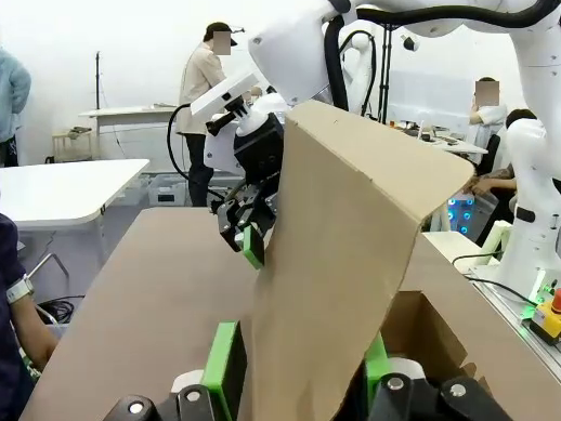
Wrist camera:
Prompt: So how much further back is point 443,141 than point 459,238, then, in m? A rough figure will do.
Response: About 1.2 m.

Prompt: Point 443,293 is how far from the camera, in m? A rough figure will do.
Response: About 0.6 m.

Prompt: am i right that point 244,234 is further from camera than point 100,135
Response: Nope.

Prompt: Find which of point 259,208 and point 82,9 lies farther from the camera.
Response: Point 82,9.

